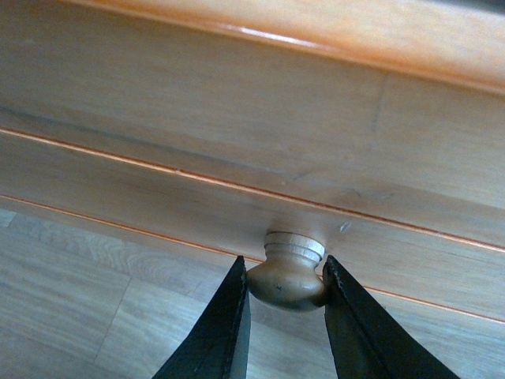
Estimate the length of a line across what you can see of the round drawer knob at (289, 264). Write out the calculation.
True size ≈ 2.1 cm
Edge pixels: (289, 232), (289, 310)
Size in the image = 310 − 232 = 78 px
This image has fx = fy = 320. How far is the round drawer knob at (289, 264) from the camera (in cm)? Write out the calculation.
Depth = focal length × true size / size in the image = 320 × 2.1 / 78 = 8.6 cm
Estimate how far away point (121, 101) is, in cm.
6.2
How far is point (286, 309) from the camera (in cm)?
8.7
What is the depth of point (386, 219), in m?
0.073
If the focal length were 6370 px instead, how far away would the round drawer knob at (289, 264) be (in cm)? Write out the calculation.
Depth = focal length × true size / size in the image = 6370 × 2.1 / 78 = 171.5 cm
